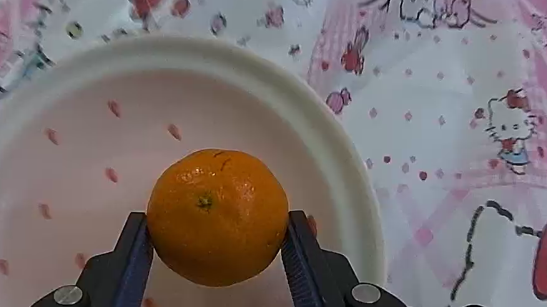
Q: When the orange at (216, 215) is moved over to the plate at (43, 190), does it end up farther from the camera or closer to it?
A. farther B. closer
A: A
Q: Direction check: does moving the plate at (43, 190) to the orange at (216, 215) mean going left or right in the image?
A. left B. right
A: B
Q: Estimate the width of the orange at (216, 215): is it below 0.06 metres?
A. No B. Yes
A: B
